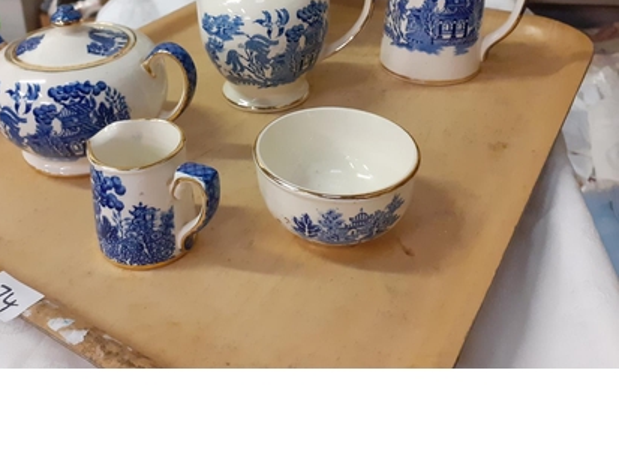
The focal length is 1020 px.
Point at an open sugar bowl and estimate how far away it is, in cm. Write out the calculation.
Location: (336, 174)
Endpoints: (255, 164), (412, 182)
Size in pixels = √((412 - 255)² + (182 - 164)²) = 158 px
True size ≈ 11.3 cm
Depth = focal length × true size / size in pixels = 1020 × 11.3 / 158 = 72.9 cm
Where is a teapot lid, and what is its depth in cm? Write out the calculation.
Location: (71, 44)
Endpoints: (6, 51), (134, 36)
Size in pixels = √((134 - 6)² + (51 - 36)²) = 129 px
True size ≈ 9.2 cm
Depth = focal length × true size / size in pixels = 1020 × 9.2 / 129 = 72.7 cm
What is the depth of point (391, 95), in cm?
85.5
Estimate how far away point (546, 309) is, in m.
0.676
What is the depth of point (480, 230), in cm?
69.4
